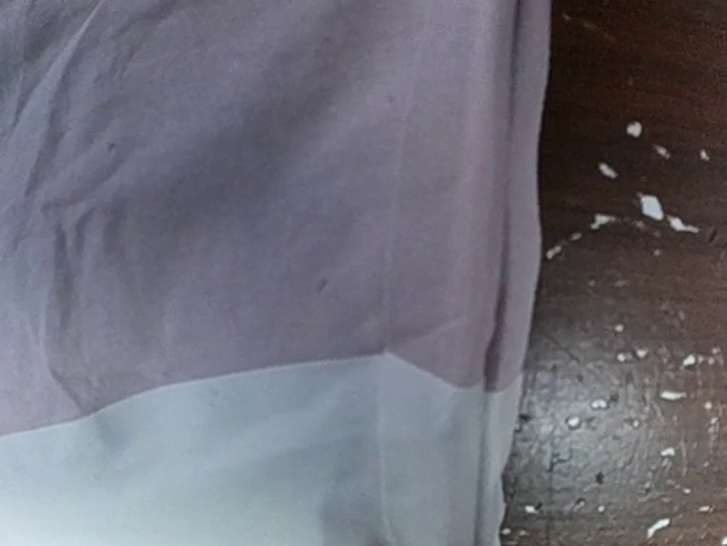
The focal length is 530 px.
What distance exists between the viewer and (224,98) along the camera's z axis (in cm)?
9.3

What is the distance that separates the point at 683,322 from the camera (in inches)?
3.73

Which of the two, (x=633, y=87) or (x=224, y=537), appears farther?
(x=224, y=537)

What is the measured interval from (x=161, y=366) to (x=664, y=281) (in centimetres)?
10.3

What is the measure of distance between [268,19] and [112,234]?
0.05m

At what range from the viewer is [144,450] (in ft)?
0.34

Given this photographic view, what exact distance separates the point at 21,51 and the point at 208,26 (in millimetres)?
45

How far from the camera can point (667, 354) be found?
96 mm

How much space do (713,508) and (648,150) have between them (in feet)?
0.29

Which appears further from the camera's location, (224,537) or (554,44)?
(224,537)

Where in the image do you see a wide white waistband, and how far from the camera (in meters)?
(202, 496), 0.106 meters

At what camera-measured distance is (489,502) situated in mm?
100

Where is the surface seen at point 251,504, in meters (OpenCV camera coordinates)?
(-0.025, 0.050, 0.106)

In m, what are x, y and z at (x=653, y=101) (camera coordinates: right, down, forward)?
(0.055, -0.034, 0.088)

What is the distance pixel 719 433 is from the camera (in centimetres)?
9.8

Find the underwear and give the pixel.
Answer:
(202, 196)

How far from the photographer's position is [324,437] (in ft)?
0.34

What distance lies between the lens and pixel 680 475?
0.330 feet
